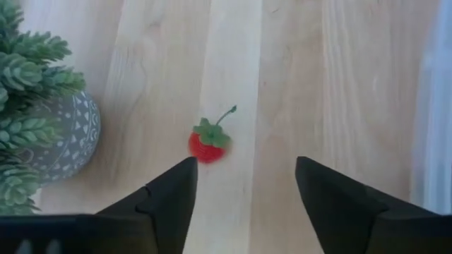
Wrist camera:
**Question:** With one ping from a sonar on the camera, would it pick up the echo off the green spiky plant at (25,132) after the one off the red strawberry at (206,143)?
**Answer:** no

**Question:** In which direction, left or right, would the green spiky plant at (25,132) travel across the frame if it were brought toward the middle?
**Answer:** right

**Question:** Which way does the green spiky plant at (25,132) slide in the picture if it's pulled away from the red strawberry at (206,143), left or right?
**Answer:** left

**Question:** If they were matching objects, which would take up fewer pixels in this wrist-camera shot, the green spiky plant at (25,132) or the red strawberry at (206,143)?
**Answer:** the red strawberry

